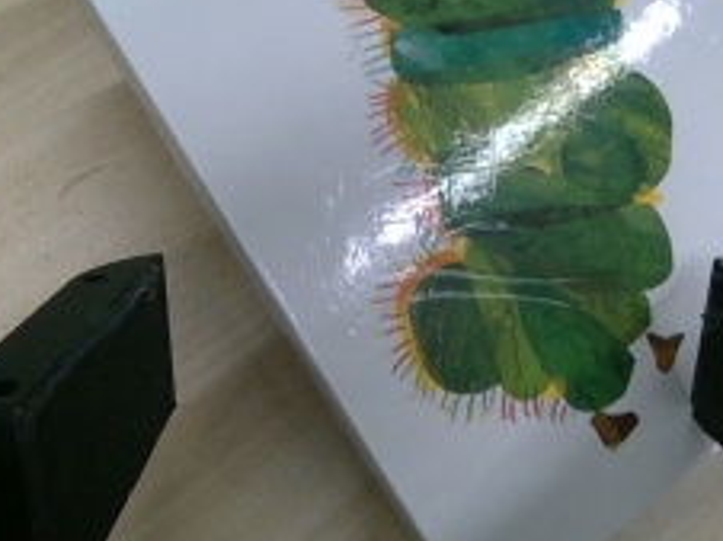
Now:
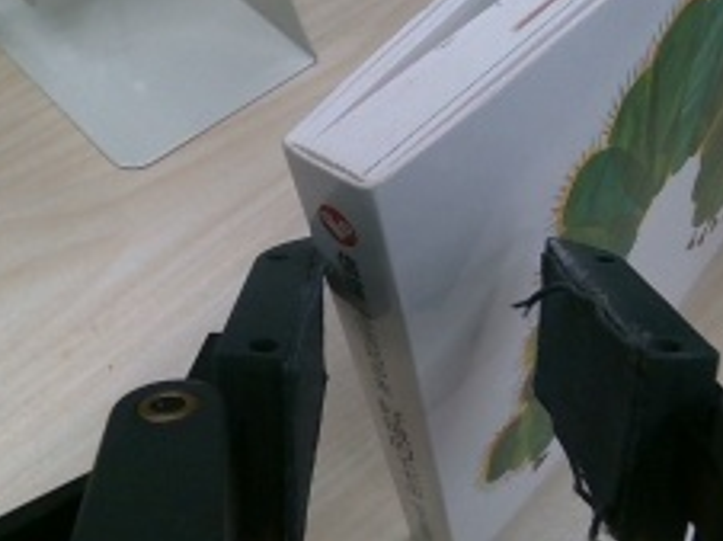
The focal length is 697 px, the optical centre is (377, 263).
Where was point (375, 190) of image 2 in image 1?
moved
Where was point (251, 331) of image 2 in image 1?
on the gripper
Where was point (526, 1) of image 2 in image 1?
out of view
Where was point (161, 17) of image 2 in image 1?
out of view
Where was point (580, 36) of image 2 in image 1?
out of view
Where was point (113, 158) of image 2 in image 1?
out of view
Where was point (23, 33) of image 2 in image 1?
out of view
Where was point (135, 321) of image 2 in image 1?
out of view
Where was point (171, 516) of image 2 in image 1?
on the gripper
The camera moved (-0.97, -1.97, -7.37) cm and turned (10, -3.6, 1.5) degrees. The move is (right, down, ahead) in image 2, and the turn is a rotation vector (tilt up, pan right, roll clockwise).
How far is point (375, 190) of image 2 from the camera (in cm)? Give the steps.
In image 1: it moved, so can't triangulate
Depth by eye ≈ 7.3 cm
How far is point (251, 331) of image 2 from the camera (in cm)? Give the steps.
In image 1: it moves with the camera, so can't triangulate
Depth by eye ≈ 7.6 cm
